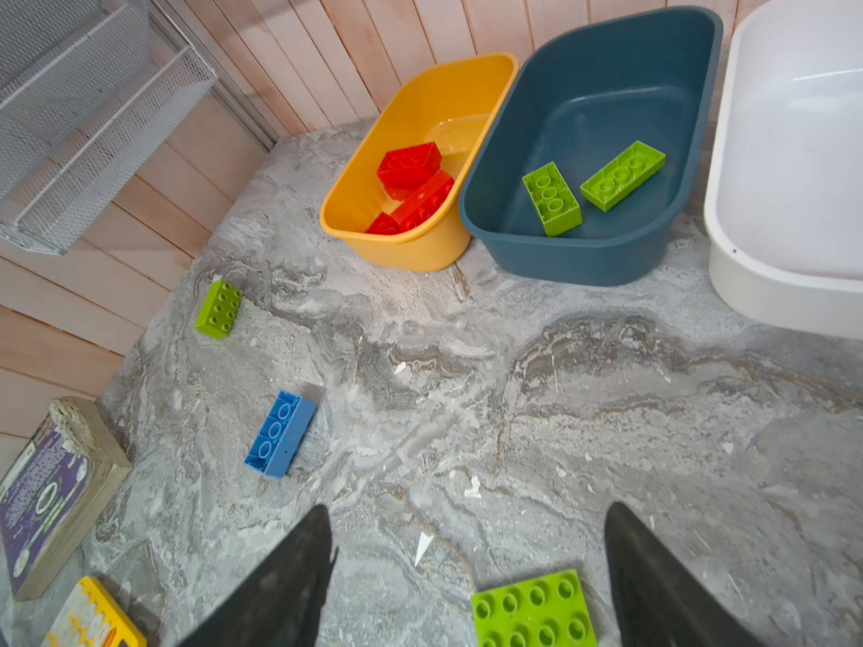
For an arm entering from the right edge of the camera's view, which of the blue lego seen at <277, 441> or the lime green lego seen at <536, 612> is first in line?
=> the lime green lego
Pulled directly away from the camera, would the lime green lego seen at <536, 612> lead the way ahead of the blue lego seen at <277, 441>?
=> no
Suppose the image is mirrored so that its left and right trade places. Is the white tub seen at <856, 212> then on the left or right side?
=> left
Turning the photo upside down by spinning it 180 degrees, on which side would the white tub seen at <856, 212> appear, left or right?
=> left
